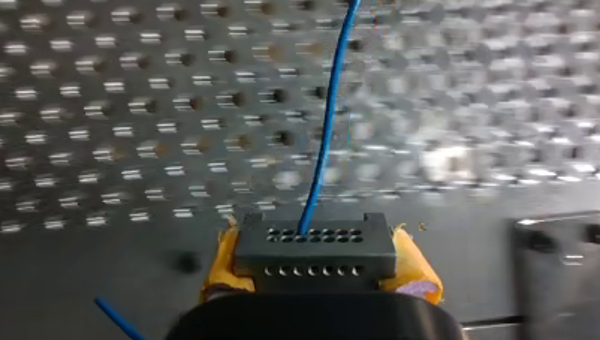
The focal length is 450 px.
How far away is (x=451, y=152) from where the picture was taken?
8.49 inches

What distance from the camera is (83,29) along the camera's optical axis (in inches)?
8.09

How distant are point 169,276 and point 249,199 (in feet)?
0.172

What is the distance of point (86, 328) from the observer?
0.704ft

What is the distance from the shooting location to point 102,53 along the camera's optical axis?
0.677 ft

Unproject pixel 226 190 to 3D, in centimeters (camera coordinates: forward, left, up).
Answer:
(21.3, 3.5, -1.0)

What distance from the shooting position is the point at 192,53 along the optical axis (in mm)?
208

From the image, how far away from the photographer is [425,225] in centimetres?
21.7

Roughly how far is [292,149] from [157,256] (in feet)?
0.268

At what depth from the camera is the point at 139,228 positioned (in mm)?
212

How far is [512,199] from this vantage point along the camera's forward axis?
21.8 centimetres

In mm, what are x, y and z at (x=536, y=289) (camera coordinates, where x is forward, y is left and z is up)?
(217, -115, -58)

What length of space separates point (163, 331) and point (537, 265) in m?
0.183

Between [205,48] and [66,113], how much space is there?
0.069 meters
